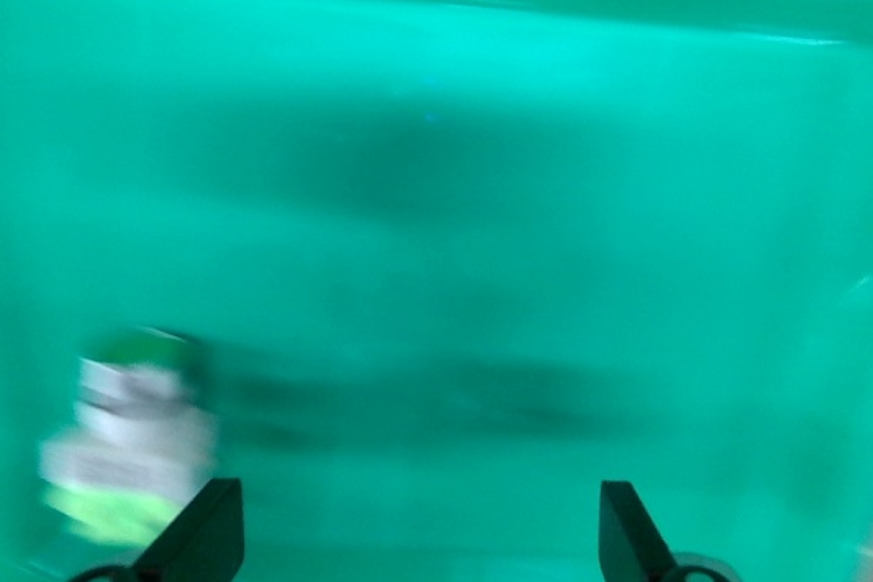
To bring the jaws onto the green tray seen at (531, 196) vertically in the wrist view, the gripper should travel 3.2 inches up.
In camera coordinates, the green tray has a depth of 7.6 inches.
Laterally, the green tray lies away from the gripper tips by 1.3 inches right.
